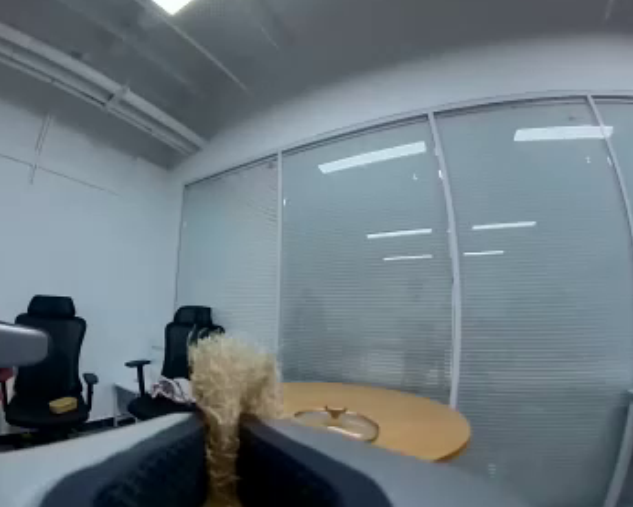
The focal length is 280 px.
Question: Can the camera see the lid right now? (Y/N)
Answer: Y

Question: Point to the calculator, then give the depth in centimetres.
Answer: not in view

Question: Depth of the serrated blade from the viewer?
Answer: not visible

